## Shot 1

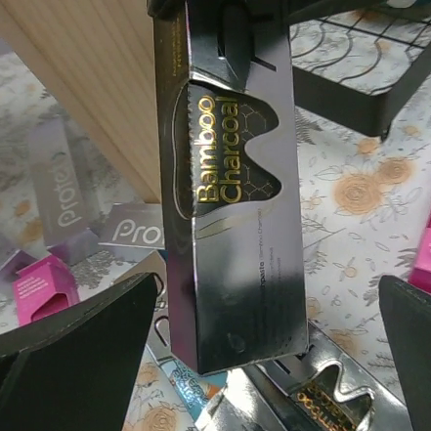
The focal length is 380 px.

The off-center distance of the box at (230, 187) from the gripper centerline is 13 mm left.
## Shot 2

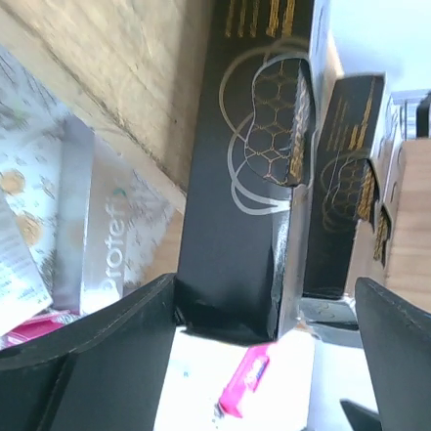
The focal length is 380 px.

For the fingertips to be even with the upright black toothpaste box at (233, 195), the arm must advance 22 mm.
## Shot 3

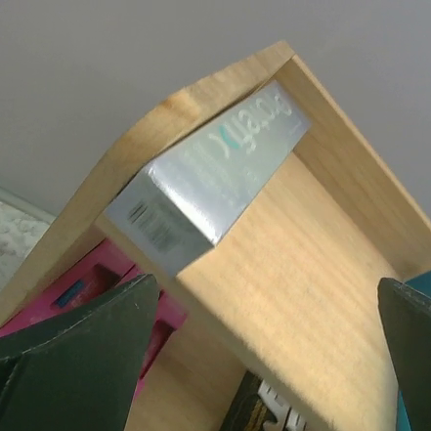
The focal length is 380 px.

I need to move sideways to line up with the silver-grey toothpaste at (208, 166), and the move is 27 mm left.
